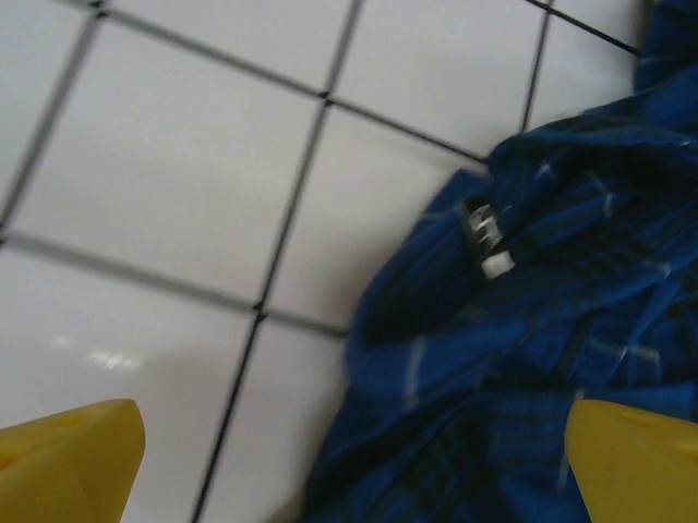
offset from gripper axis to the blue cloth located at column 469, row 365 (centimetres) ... right 4.2 and down 2.9
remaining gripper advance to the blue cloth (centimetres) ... 5.4
